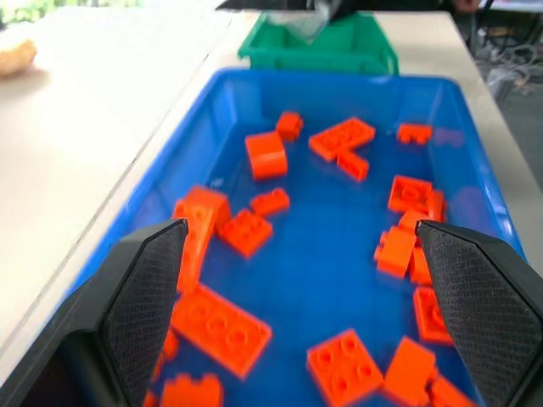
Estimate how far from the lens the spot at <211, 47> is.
20.2 inches

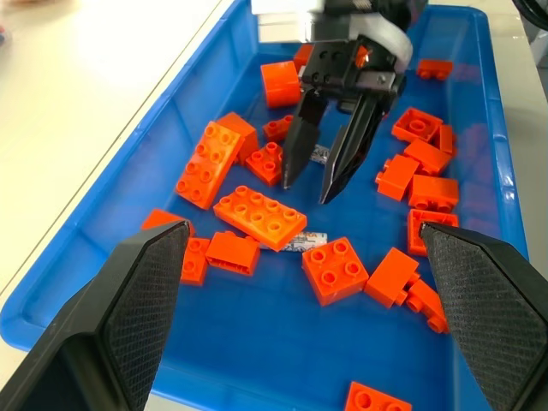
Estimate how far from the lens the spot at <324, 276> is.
7.7 inches

